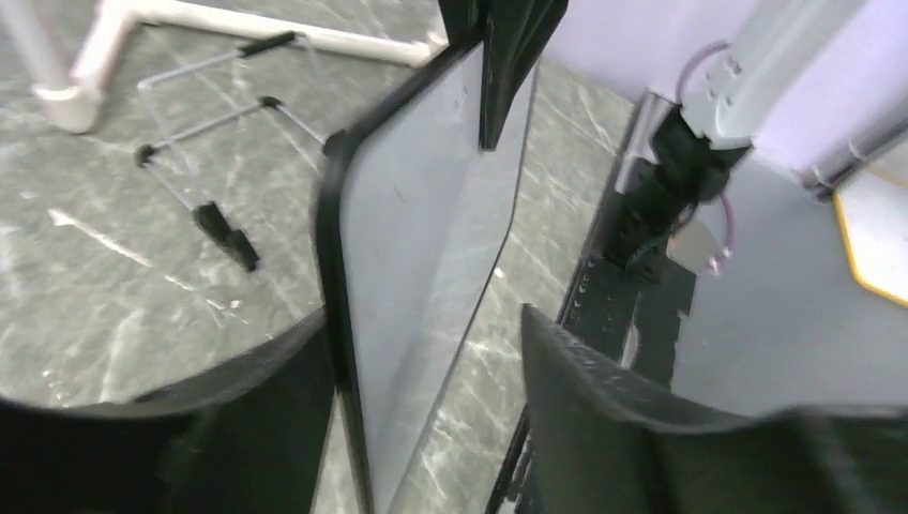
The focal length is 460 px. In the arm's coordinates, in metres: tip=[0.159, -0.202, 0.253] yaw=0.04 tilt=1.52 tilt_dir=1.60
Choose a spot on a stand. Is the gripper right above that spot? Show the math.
Stand: at (67, 91)
Spot straight below the gripper: (409, 374)
Gap right in the image: about -0.296 m
Gap up in the image: about 0.276 m
Image right, in the arm's axes = (cos(yaw), sin(yaw)) = (cos(0.04), sin(0.04)) = (0.999, 0.040)
Image up, in the arm's axes = (-sin(yaw), cos(yaw)) = (-0.040, 0.999)
Move = gap right * image right + gap up * image up = -0.296 * (0.999, 0.040) + 0.276 * (-0.040, 0.999) = (-0.307, 0.264) m
Target = tip + move = (0.159, -0.202) + (-0.307, 0.264) = (-0.148, 0.062) m
Distance to move = sqrt((-0.307)^2 + 0.264^2) = 0.405 m
Lined up (within 0.02 m)? 0.405 >= 0.02, so no
